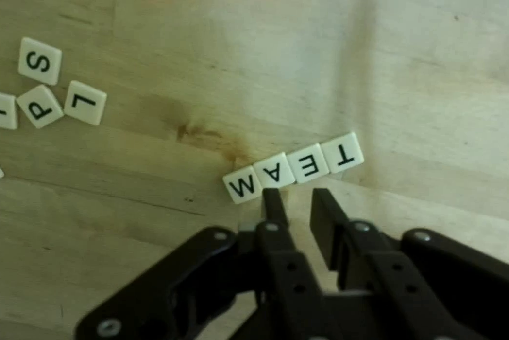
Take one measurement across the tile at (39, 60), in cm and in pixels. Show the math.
Physical size ≈ 1.9 cm
Opposite edges: (33, 78), (45, 43)
Size in pixels = √((45 - 33)² + (78 - 43)²) = 37 px
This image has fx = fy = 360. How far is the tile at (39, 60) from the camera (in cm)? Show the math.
Depth = focal length · physical size / size in pixels = 360 · 1.9 / 37 = 18.5 cm
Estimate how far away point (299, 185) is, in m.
0.203
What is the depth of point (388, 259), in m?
0.100
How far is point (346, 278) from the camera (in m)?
0.128
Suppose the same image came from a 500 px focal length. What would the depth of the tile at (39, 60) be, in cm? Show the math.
Depth = focal length · physical size / size in pixels = 500 · 1.9 / 37 = 25.7 cm
